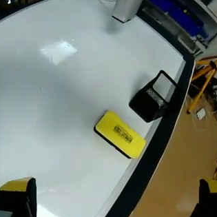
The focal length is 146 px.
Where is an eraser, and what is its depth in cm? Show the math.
Location: (121, 134)
Endpoints: (100, 118), (141, 152)
Size in the image = √((141 - 100)² + (152 - 118)²) = 53 px
Physical size ≈ 11.3 cm
Depth = focal length · physical size / size in the image = 146 · 11.3 / 53 = 31.1 cm
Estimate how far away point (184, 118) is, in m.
1.63
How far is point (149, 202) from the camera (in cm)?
112.2
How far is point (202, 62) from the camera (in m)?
1.67
